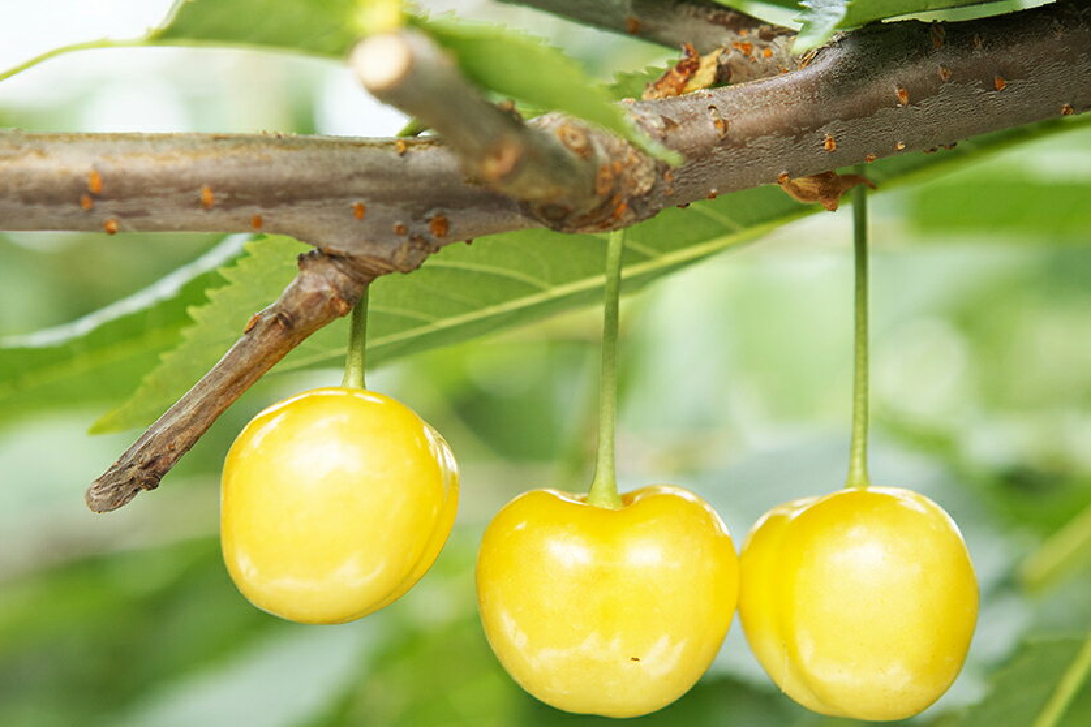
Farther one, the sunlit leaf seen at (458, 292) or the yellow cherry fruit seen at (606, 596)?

the sunlit leaf

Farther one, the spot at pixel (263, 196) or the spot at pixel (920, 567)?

the spot at pixel (920, 567)

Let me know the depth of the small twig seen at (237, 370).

15.6cm

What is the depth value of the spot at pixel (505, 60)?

13.8cm

